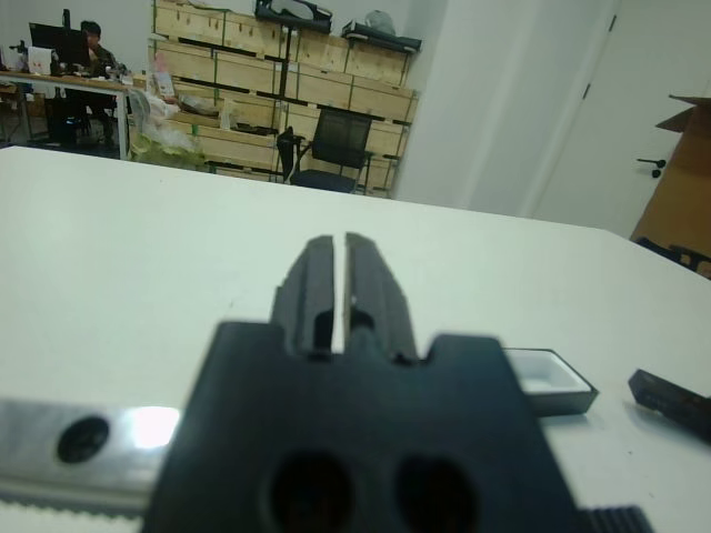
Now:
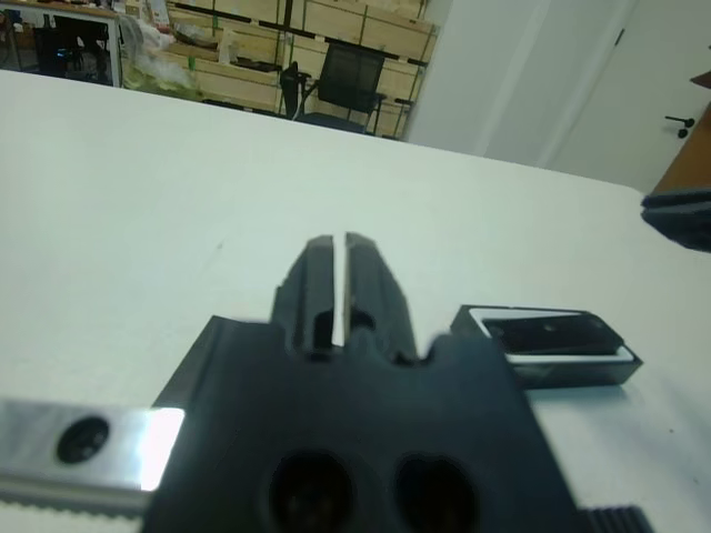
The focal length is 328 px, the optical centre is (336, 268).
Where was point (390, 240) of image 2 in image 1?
hidden
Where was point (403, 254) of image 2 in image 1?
hidden
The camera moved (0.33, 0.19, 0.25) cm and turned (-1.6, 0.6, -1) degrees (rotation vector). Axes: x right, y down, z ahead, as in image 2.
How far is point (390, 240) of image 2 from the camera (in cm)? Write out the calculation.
Match in image 1: hidden, so can't triangulate
Depth by eye ≈ 34.3 cm
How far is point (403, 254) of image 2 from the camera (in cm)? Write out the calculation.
Match in image 1: hidden, so can't triangulate
Depth by eye ≈ 32.2 cm
